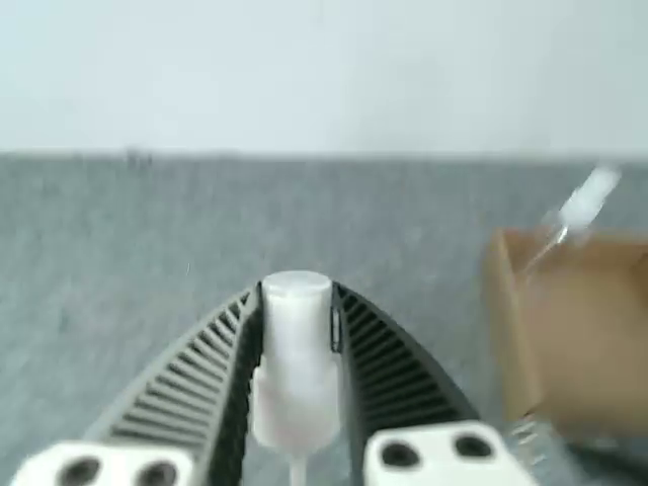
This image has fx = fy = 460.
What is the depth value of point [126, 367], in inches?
It's 14.7 inches away.

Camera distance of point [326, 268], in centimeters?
45.8 centimeters from the camera.

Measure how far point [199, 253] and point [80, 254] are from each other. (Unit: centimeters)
Around 11.3 centimeters, point to point.

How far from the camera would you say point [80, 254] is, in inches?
It's 17.6 inches away.

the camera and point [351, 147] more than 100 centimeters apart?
nope

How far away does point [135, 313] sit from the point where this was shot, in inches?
Maybe 16.1 inches.

